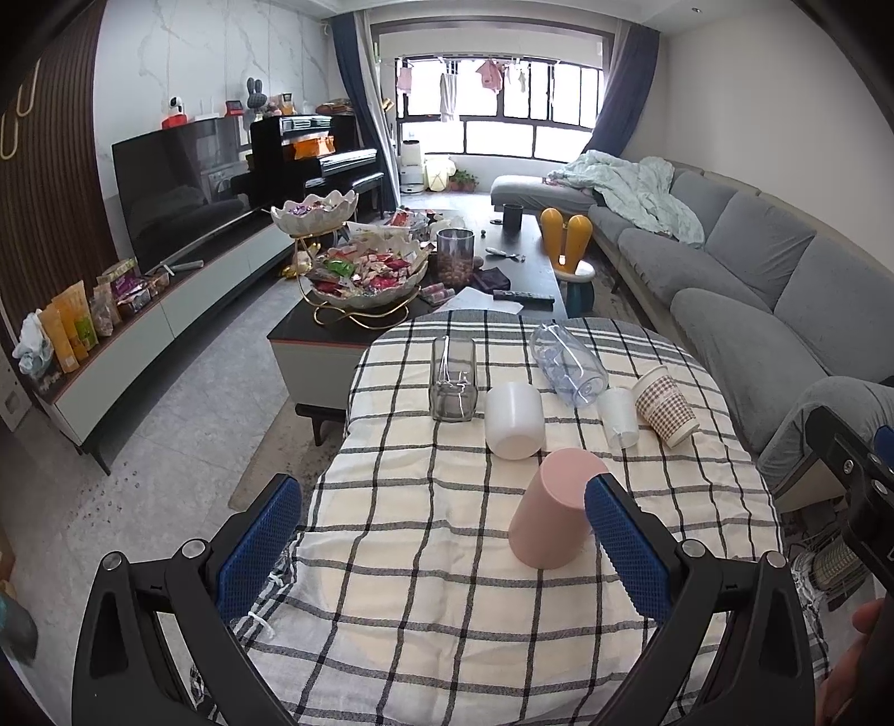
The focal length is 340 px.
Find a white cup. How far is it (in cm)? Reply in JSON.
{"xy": [513, 412], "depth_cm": 35.1}
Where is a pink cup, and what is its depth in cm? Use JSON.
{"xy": [554, 511], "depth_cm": 22.6}
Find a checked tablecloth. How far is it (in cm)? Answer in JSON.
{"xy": [424, 564], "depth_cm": 28.0}
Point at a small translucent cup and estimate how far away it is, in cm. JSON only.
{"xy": [618, 417], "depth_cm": 36.9}
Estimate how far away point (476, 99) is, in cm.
334.3
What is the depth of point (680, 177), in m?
1.76
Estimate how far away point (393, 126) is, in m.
3.54
